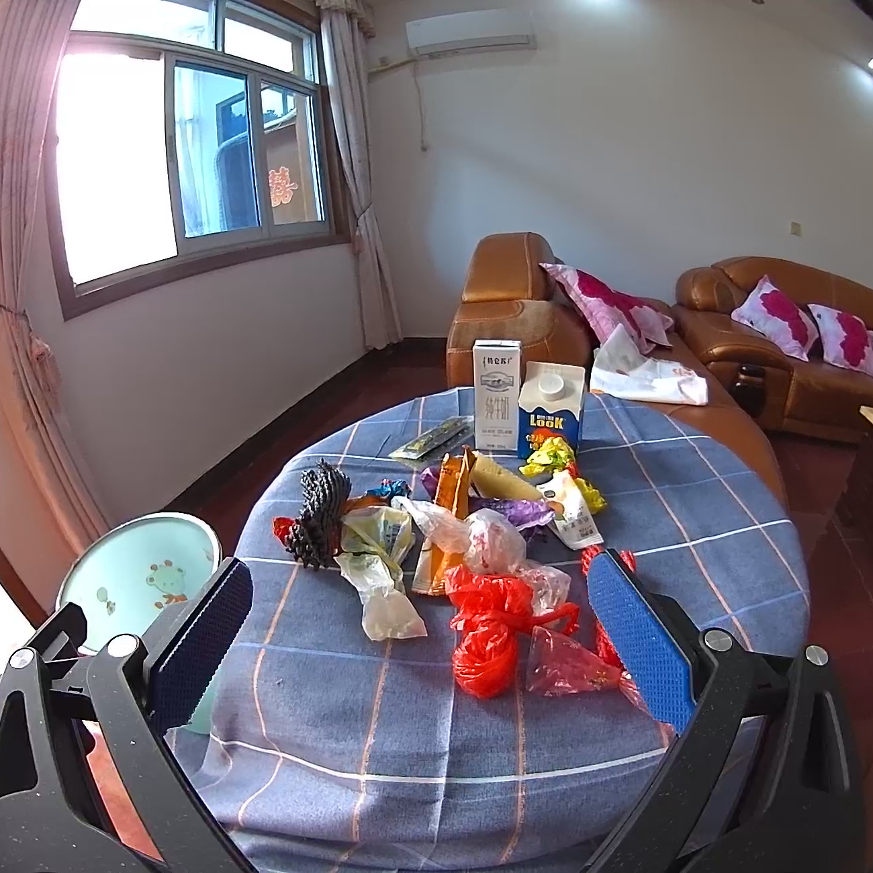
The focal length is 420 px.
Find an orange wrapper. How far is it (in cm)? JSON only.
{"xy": [452, 490], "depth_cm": 37.7}
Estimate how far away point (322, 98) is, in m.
1.85
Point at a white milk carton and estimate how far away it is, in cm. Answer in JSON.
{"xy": [497, 402], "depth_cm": 48.3}
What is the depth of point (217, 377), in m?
1.54
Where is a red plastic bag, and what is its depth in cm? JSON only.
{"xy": [488, 638], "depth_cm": 23.2}
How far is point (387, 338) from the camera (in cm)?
271.4
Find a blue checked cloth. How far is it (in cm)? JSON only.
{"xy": [689, 537], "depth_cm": 32.4}
